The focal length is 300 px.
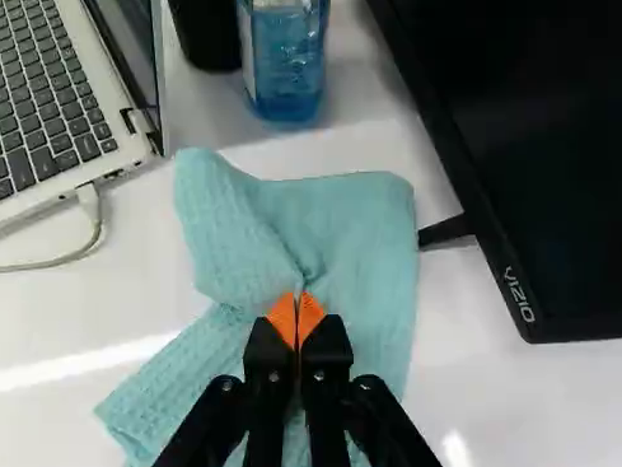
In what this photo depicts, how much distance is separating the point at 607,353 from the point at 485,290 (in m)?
0.096

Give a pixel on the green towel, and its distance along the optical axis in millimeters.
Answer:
(373, 243), 222 millimeters

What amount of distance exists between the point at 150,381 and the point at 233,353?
5.2 centimetres

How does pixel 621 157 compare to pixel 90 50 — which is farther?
pixel 90 50

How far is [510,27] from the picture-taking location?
15.7 cm

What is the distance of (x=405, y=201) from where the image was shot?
9.20 inches

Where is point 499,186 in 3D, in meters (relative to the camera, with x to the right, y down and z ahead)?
(0.108, -0.027, 0.182)

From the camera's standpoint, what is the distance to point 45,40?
0.293 m

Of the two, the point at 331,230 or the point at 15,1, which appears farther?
the point at 15,1

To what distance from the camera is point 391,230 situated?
225 millimetres

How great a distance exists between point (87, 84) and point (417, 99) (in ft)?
0.948

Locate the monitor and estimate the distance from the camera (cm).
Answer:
[587,126], 13.0 cm

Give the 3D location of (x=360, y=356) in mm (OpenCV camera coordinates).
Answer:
(33, 82, 198)

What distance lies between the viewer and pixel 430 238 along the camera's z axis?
23.0 centimetres

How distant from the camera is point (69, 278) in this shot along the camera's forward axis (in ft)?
0.702

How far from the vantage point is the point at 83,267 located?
0.715 feet

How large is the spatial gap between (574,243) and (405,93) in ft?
0.714

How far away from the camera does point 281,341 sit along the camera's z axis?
13.4 centimetres

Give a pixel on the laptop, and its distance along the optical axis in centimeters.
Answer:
(15, 90), 26.7 centimeters

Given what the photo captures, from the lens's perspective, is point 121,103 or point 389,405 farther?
point 121,103
